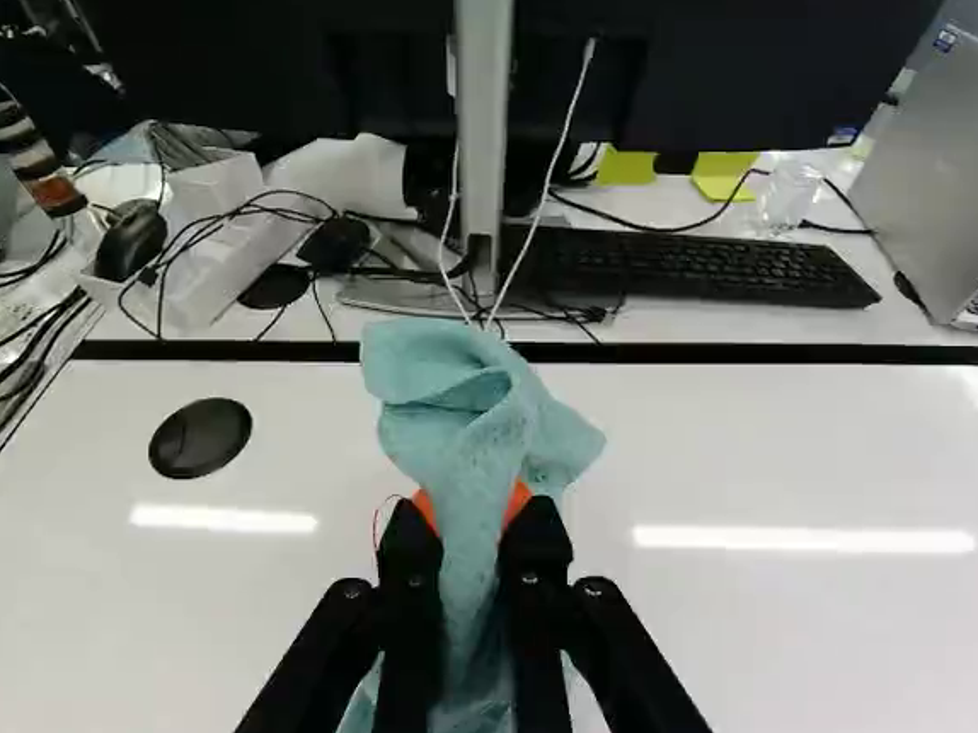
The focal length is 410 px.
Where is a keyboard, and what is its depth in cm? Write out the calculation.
Location: (692, 270)
Edge pixels: (521, 261), (857, 273)
Apparent span = √((857 − 521)² + (273 − 261)²) = 336 px
Physical span ≈ 40.9 cm
Distance from the camera = focal length × physical span / apparent span = 410 × 40.9 / 336 = 49.9 cm
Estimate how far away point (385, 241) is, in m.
0.536
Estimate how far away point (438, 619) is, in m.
0.113
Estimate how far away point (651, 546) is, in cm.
31.9
